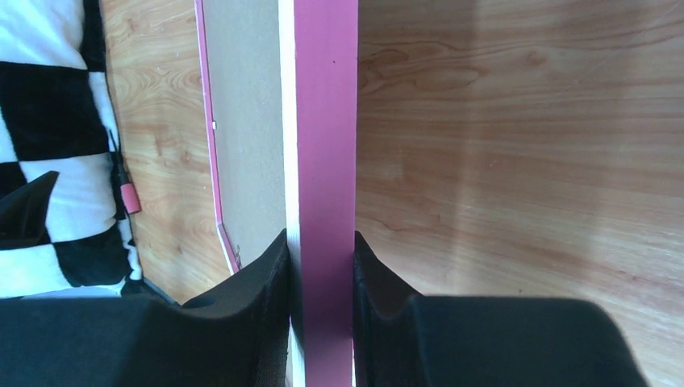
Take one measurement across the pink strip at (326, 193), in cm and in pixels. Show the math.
True span ≈ 1.7 cm
Endpoints: (299, 193), (354, 193)
Span in the image = 354 − 299 = 55 px
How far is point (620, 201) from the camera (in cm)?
17.8
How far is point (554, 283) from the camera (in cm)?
20.7
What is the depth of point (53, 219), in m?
0.59
